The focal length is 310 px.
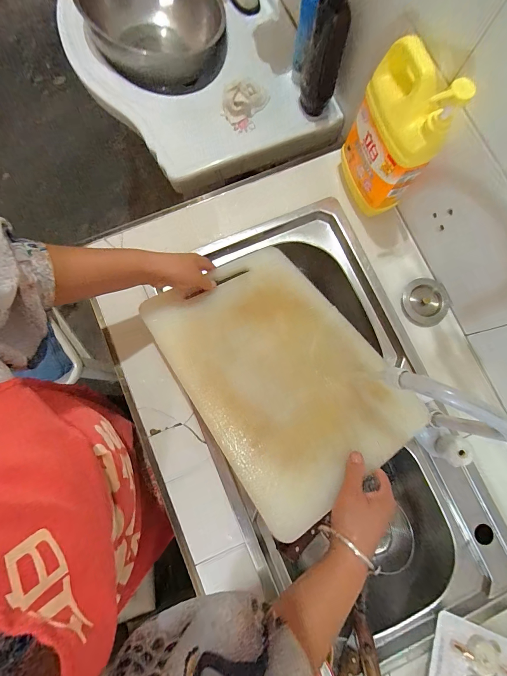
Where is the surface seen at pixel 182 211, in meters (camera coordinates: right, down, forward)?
(-0.135, -0.242, 0.593)

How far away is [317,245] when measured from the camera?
601 millimetres

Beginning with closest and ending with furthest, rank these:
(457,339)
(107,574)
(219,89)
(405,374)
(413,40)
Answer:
(107,574)
(405,374)
(413,40)
(457,339)
(219,89)

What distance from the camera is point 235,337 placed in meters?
0.465

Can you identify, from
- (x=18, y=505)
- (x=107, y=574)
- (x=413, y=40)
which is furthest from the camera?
(x=413, y=40)

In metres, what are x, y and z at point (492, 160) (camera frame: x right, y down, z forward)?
(0.369, -0.274, 0.480)

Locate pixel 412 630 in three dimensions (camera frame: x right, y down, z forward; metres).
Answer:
(0.248, 0.458, 0.487)

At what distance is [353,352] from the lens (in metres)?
0.495

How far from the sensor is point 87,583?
0.209 m

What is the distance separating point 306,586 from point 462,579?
1.189 ft

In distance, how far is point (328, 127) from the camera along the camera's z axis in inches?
25.80

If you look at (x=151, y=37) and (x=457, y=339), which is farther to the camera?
(x=151, y=37)

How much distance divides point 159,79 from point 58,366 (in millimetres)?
738

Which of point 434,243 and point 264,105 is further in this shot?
point 264,105

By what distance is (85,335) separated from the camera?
1.169m

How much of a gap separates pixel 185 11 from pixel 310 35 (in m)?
0.366

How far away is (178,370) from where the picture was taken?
17.48 inches

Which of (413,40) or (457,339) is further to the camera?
(457,339)

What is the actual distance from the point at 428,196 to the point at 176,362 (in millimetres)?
514

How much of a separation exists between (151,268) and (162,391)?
227 millimetres

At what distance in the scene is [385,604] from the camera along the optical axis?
566 mm

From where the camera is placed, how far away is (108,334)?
0.554 m

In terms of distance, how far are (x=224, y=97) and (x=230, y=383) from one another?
595 millimetres
